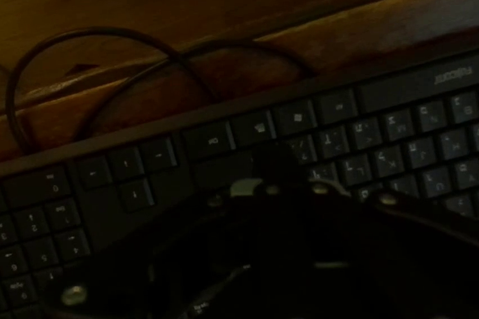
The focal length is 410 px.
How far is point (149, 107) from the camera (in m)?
0.255
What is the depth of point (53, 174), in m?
0.238
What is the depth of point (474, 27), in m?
0.247
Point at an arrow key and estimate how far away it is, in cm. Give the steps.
Pixel: (126, 164)
Edges: (122, 149), (130, 177)
Size in pixels = sqrt((130 - 122)^2 + (177 - 149)^2) = 29 px
Actual size: about 1.7 cm
Depth = focal length * actual size / size in pixels = 410 * 1.7 / 29 = 24.0 cm
